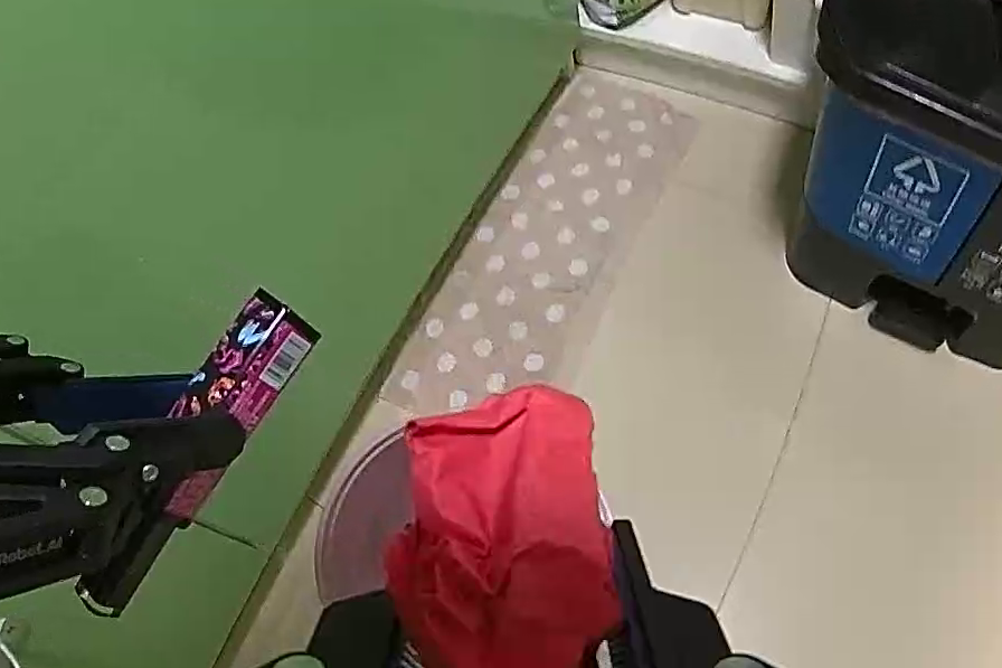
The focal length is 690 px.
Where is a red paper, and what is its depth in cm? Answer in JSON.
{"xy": [501, 587], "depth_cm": 9.3}
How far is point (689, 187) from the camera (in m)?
0.897
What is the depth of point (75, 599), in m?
0.449
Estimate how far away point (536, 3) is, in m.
0.783
